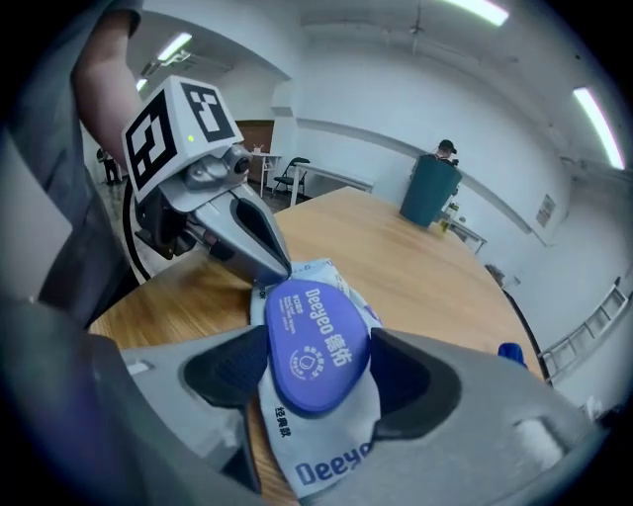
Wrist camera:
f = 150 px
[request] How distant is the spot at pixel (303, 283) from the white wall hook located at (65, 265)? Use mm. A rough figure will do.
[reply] white wall hook not visible
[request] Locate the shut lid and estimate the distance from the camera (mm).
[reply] (314, 331), 96 millimeters
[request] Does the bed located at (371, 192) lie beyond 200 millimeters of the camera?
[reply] not in the image
